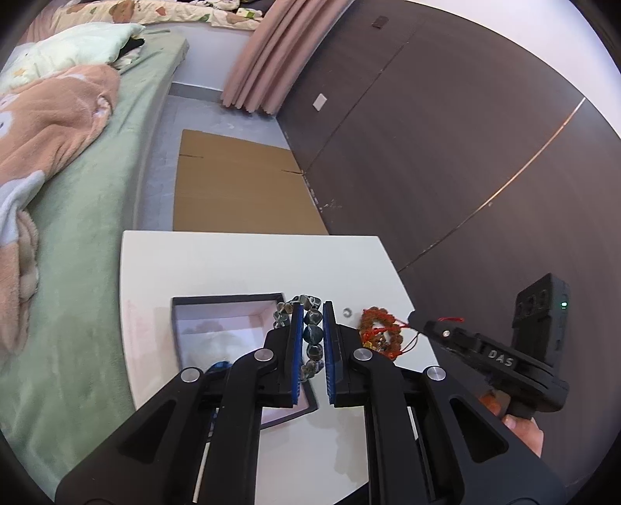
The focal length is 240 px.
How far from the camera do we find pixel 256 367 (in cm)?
7.0

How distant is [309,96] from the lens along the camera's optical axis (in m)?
1.280

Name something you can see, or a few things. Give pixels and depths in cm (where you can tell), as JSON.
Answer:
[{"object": "bead bracelet", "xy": [313, 337]}, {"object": "box", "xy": [225, 303], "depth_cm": 19.7}]

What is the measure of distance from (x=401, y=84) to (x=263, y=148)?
33.53 inches

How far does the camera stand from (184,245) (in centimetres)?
25.5

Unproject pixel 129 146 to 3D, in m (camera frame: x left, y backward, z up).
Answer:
(0.312, -0.295, 0.177)

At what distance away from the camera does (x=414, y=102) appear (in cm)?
74.5

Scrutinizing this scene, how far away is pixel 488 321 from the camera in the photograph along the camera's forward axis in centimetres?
55.1

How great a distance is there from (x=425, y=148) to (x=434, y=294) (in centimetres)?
51.2

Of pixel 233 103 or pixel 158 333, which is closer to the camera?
pixel 158 333

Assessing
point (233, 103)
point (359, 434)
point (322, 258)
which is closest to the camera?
point (359, 434)

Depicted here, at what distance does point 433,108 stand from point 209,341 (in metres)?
0.950

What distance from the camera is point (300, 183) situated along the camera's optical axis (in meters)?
1.277

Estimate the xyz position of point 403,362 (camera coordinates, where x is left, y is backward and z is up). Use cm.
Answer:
(-14.6, -32.7, -17.8)

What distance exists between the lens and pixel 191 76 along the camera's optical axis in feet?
3.664

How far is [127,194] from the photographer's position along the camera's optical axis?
27.2 cm

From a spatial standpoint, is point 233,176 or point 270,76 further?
point 270,76

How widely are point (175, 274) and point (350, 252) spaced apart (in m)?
0.281
